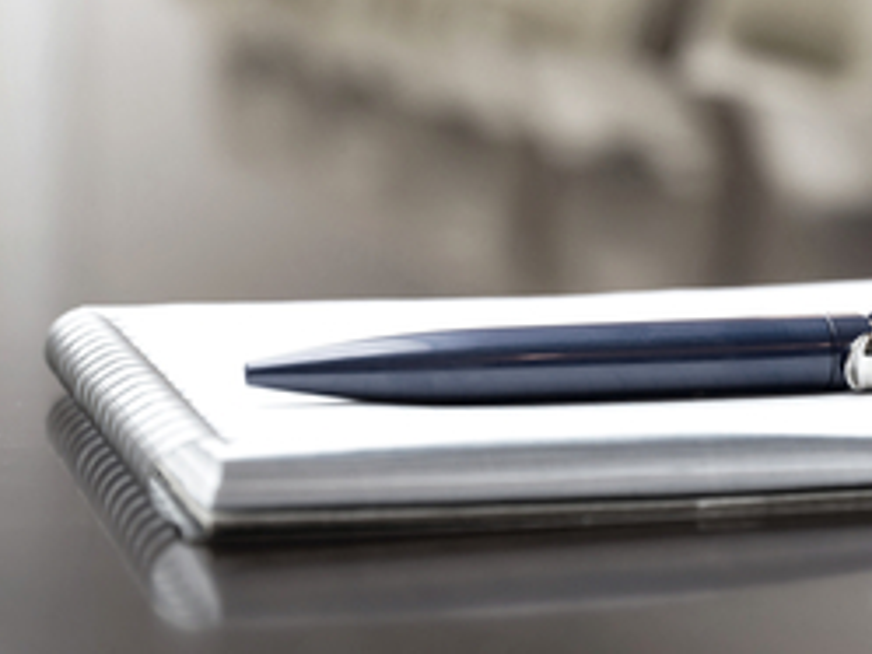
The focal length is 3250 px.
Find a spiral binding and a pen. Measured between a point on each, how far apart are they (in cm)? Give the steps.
Spiral binding: pixel (120, 389), depth ≈ 48.0 cm
Pen: pixel (737, 354), depth ≈ 47.1 cm
Gap across the image ≈ 9.1 cm
Depth gap = 48.0 - 47.1 = 0.9 cm
Total distance = √(gap across the image² + depth gap²) = √(9.1² + 0.9²) = 9.1 cm
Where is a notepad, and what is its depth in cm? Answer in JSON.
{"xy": [740, 445], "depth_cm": 44.9}
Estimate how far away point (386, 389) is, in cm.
46.2
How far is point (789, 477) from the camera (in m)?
0.450
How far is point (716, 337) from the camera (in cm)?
47.1
